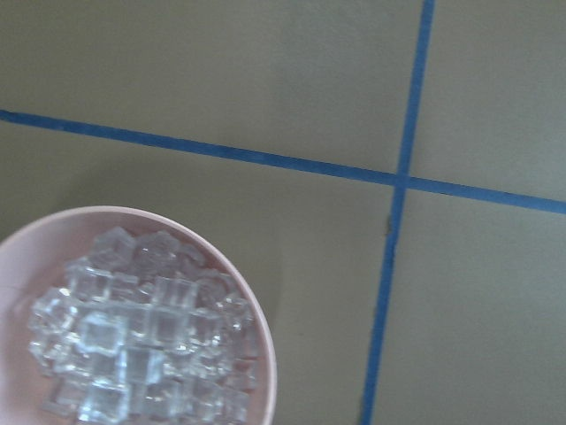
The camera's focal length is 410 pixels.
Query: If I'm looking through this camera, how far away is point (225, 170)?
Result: 0.345 meters
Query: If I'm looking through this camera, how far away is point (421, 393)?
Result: 0.337 meters
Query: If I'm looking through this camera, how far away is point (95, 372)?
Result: 0.278 meters
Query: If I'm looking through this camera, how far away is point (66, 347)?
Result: 0.282 meters
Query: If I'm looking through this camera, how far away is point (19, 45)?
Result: 0.352 meters
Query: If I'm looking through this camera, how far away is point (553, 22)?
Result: 0.346 meters
